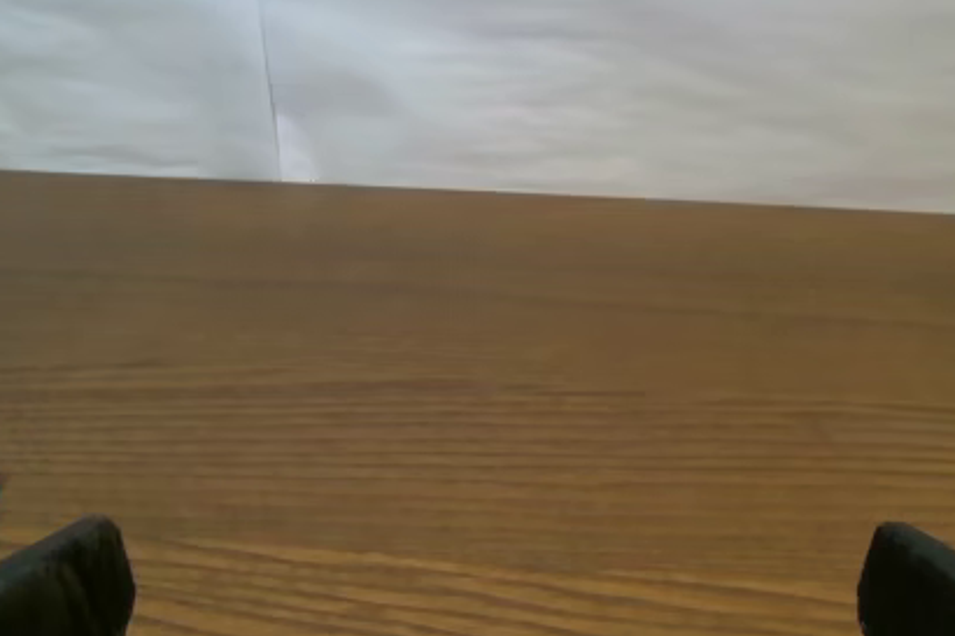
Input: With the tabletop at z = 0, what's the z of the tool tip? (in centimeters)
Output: around 17.4 cm
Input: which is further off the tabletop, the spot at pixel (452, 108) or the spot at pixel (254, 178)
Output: the spot at pixel (452, 108)
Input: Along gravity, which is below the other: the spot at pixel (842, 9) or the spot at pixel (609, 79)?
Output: the spot at pixel (609, 79)
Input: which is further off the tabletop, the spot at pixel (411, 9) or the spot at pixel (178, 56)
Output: the spot at pixel (411, 9)
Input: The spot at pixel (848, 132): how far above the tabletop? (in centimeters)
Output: around 6.5 cm
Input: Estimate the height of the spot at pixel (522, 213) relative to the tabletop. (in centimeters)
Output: around 0.0 cm
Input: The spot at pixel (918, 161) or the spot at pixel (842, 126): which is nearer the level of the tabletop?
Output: the spot at pixel (918, 161)
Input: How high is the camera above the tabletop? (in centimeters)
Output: around 25.2 cm
